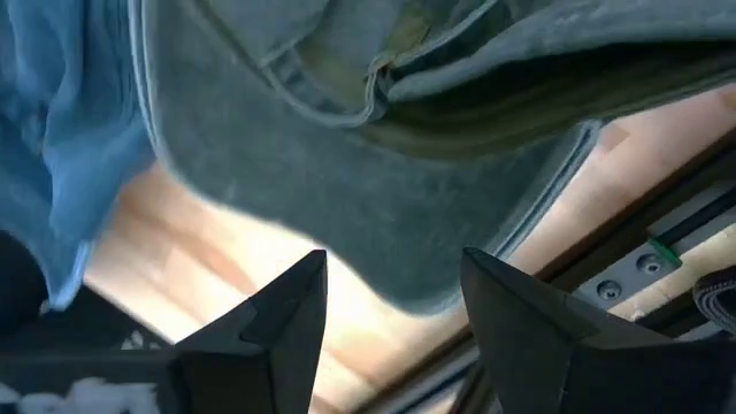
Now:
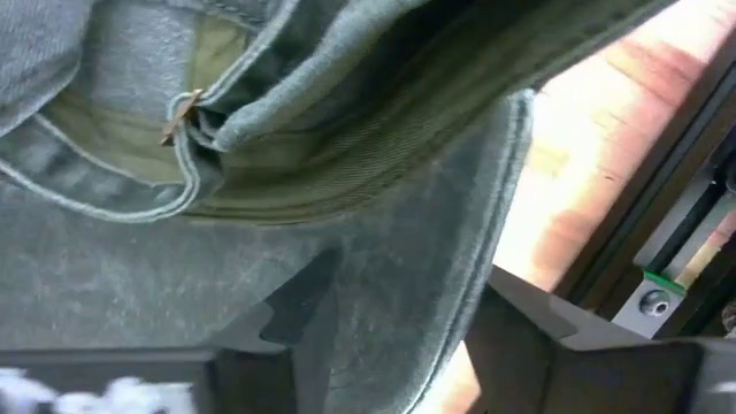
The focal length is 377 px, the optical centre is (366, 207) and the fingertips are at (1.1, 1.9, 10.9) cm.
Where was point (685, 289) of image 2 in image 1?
[683, 264]
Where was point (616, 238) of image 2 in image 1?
[646, 213]
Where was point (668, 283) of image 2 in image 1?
[670, 254]
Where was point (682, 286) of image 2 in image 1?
[681, 261]
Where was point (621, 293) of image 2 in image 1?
[626, 249]
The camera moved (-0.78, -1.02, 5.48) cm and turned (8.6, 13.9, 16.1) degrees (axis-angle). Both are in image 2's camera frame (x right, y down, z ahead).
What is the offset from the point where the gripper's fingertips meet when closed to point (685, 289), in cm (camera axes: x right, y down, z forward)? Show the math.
Same point in image 1: (683, 264)
Lens distortion: small
Without the rotation = (683, 264) rotated by (-8.6, -13.9, -16.1) degrees = (565, 242)
Disparity in x = 565 - 685 = -120 px
Pixels from centre = 565 - 366 = 199 px
Depth = (focal length * move right - pixels from centre * move ahead) / disparity = (377 * (-0.78) - 199 * 5.48) / (-120) = (-294.06 - 1090.52) / (-120) = -1384.58 / (-120) = 11.5 cm
Right of the camera ≈ 9.9 cm
Down from the camera ≈ 2.5 cm
From the fingertips = (right, down, depth) - fingertips = (9.9, 2.5, 11.5) - (1.1, 1.9, 10.9) = (8.8, 0.6, 0.6) cm
Between the fingers? no
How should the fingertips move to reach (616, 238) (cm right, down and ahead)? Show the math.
Same point in image 1: (646, 213)
Lens distortion: small
Without the rotation = (646, 213) rotated by (-8.6, -13.9, -16.1) degrees = (524, 209)
Disparity in x = 524 - 616 = -92 px
Pixels from centre = 524 - 366 = 158 px
Depth = (focal length * move right - pixels from centre * move ahead) / disparity = (377 * (-0.78) - 158 * 5.48) / (-92) = (-294.06 - 865.84) / (-92) = -1159.9 / (-92) = 12.6 cm
Right of the camera ≈ 8.5 cm
Down from the camera ≈ 1.1 cm
From the fingertips = (right, down, depth) - fingertips = (8.5, 1.1, 12.6) - (1.1, 1.9, 10.9) = (7.4, -0.8, 1.7) cm
Between the fingers? no
